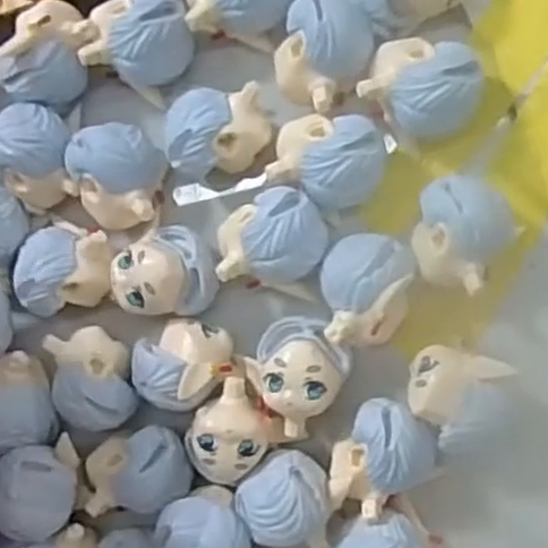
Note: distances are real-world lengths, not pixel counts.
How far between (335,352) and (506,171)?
2.53 inches

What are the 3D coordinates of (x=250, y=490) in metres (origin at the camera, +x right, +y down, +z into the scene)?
(-0.006, 0.054, 0.201)

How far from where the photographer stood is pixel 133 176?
210 millimetres

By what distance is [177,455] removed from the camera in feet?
0.685

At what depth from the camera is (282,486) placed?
197 mm

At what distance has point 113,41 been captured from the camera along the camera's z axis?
20.8 centimetres

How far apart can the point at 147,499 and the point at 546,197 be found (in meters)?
0.127

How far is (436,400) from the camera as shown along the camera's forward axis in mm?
197

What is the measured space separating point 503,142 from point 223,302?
84mm

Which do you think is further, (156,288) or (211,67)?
(211,67)

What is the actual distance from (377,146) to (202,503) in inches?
3.90

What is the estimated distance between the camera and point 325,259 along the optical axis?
0.206 m

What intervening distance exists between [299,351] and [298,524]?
0.042 meters

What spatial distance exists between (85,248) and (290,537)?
0.090m

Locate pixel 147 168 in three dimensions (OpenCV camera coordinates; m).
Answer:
(-0.034, -0.028, 0.215)

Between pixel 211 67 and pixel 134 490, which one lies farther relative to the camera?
pixel 211 67

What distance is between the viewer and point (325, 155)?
19.8 cm

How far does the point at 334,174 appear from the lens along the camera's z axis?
0.199m

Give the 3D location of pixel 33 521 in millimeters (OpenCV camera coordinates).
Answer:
(-63, 64, 207)

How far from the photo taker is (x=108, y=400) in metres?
0.206
